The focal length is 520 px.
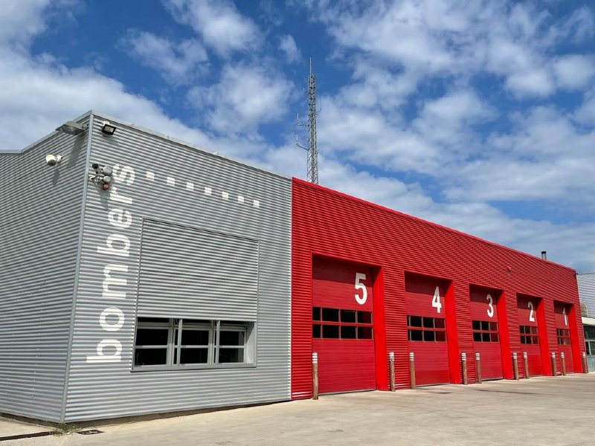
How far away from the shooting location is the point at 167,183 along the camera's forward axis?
48.4ft

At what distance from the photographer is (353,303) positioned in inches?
813

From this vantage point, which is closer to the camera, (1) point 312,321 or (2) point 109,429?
(2) point 109,429

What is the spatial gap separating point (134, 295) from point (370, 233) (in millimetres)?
11010

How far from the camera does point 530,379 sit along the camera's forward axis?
97.6 ft

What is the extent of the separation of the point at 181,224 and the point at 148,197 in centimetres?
122

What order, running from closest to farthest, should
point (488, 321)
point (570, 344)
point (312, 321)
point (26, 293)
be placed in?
point (26, 293) < point (312, 321) < point (488, 321) < point (570, 344)

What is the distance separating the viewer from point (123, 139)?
13977 millimetres

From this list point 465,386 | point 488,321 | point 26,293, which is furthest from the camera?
point 488,321

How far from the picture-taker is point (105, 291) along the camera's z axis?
12875mm

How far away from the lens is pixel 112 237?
43.5ft

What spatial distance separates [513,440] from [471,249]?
749 inches

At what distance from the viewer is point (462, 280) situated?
2656cm

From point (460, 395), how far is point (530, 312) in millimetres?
17046

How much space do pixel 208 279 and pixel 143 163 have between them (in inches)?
146

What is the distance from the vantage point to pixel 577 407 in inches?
612

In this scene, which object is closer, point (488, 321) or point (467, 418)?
point (467, 418)

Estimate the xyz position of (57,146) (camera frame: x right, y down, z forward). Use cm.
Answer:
(-654, -210, 1430)

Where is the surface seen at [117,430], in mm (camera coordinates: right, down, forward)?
(-4028, 4626, 11711)

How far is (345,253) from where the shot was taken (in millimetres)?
20250

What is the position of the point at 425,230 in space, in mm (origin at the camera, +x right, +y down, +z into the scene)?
(6096, 373, 25062)

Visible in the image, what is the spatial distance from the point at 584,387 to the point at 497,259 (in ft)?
27.5

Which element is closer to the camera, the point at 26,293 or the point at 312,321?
the point at 26,293
